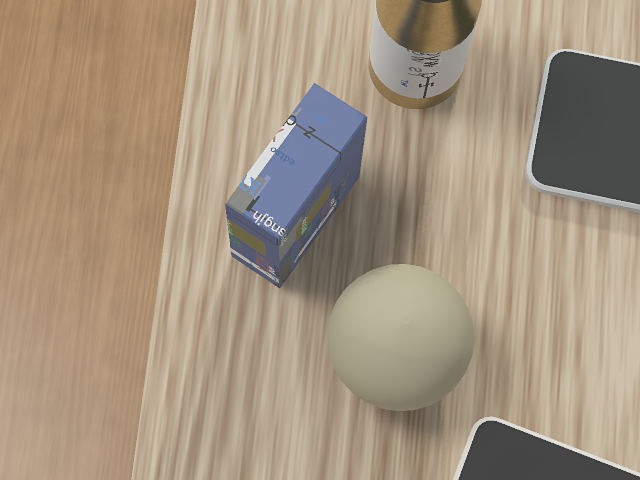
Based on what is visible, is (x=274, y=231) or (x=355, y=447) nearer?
(x=274, y=231)

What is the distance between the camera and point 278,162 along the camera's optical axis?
69.2cm

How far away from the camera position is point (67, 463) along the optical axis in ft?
4.761

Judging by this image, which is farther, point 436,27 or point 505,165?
point 505,165

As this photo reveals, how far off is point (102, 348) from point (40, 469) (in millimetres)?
124

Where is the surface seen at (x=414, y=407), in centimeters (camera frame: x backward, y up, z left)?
(-71.2, -7.5, -4.2)

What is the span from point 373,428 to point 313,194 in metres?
0.123

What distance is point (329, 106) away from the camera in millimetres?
700

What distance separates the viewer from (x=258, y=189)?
2.259ft

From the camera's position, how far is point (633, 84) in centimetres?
78.8

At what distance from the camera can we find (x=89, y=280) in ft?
4.922

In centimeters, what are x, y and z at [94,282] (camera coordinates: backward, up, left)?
(-150.0, -4.0, 21.2)

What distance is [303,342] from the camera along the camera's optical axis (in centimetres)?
75.6

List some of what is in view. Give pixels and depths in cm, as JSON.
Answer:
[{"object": "box", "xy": [296, 185], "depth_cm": 68.9}]

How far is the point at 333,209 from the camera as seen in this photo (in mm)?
767

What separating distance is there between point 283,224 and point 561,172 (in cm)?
16.3

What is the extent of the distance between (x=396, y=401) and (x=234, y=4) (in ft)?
0.750
